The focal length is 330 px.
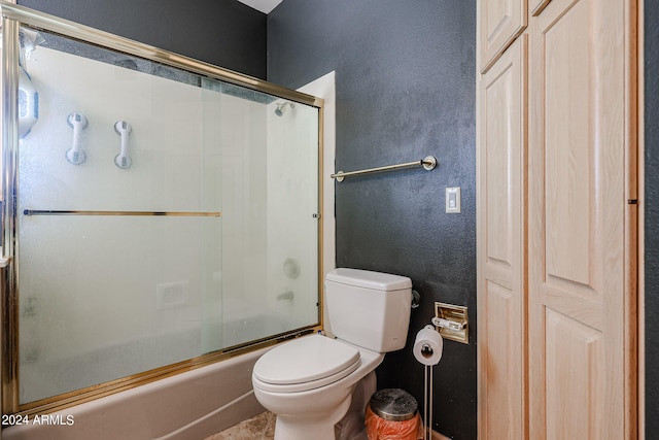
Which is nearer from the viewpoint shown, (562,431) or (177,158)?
(562,431)

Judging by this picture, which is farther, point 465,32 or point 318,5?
point 318,5

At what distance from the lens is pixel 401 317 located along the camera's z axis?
5.10 ft

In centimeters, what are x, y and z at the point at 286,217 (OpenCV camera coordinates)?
(-28, -1, 215)

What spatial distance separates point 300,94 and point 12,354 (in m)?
1.82

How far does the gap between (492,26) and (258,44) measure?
1895 mm

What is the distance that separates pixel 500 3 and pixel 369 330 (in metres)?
1.39

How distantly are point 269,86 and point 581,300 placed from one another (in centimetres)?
180

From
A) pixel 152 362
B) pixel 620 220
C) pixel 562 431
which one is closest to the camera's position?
pixel 620 220

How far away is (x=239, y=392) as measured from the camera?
177 cm

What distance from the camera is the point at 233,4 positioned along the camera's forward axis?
2406 mm

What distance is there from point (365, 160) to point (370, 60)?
0.55 metres

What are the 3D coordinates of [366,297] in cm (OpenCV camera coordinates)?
(17, 37, 157)

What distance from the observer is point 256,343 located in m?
1.92

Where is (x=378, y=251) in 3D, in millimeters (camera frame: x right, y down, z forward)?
(264, 172, 1795)

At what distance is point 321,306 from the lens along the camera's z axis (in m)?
2.22

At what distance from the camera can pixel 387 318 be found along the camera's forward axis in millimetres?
1522

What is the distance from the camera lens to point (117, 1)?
1.94m

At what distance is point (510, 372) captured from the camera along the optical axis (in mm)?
1086

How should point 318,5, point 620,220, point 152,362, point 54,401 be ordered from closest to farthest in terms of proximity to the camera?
1. point 620,220
2. point 54,401
3. point 152,362
4. point 318,5

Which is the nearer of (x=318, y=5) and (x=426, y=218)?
(x=426, y=218)

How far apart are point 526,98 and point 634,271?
572 mm

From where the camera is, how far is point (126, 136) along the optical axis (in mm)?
1641
